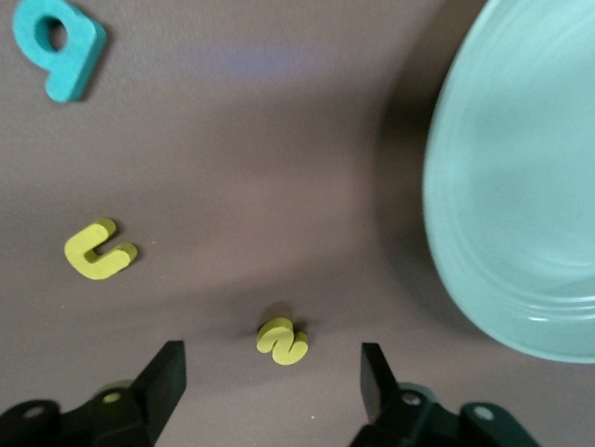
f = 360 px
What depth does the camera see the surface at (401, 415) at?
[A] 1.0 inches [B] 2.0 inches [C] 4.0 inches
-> C
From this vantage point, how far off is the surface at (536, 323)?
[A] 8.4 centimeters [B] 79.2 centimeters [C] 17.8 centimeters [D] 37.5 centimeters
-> C
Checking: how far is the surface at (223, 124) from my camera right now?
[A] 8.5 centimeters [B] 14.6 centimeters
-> B
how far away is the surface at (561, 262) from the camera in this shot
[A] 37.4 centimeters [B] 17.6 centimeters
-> B
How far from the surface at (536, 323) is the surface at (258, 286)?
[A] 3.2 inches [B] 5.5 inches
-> B
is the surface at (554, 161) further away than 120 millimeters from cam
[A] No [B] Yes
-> B
